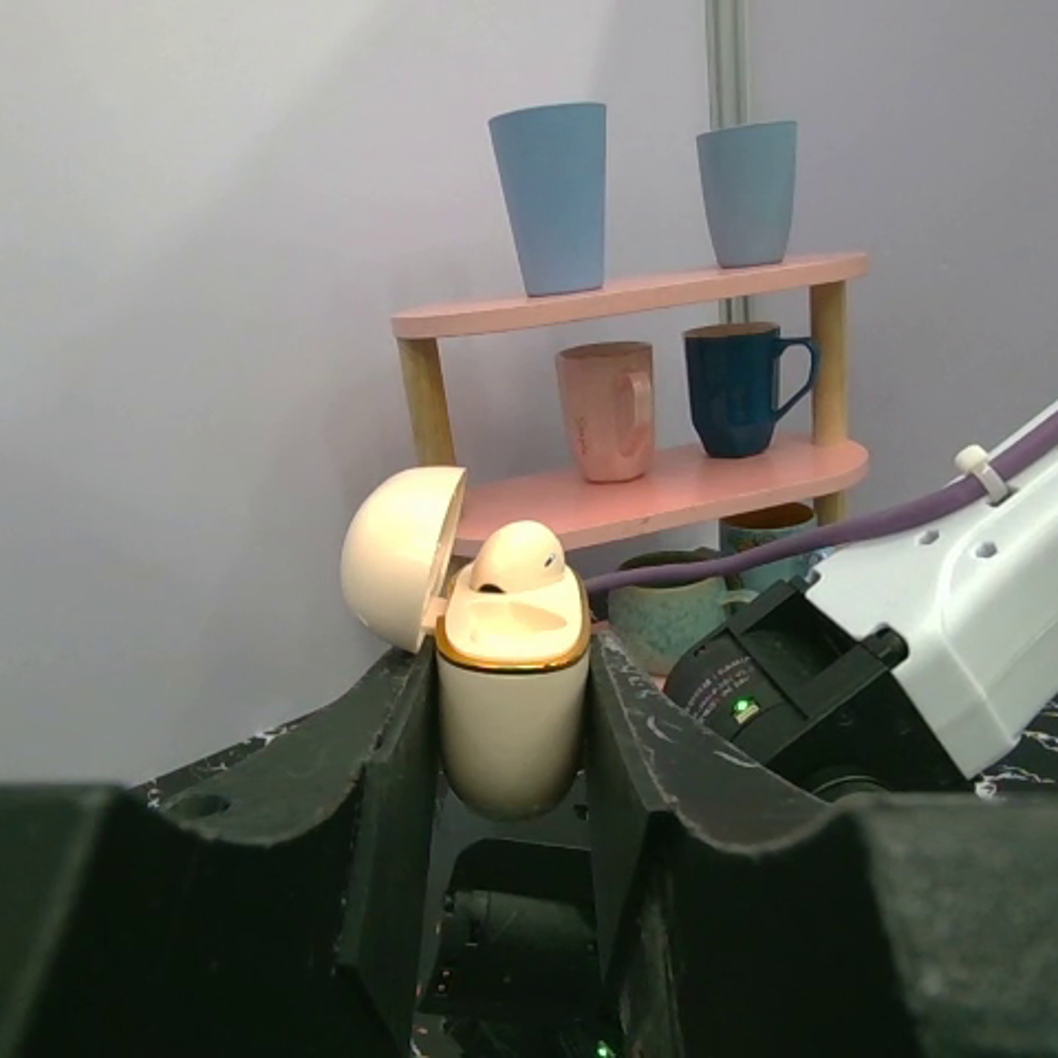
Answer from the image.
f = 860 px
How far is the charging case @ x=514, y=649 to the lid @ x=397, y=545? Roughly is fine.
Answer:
2 cm
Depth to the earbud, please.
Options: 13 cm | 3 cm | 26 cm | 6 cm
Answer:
13 cm
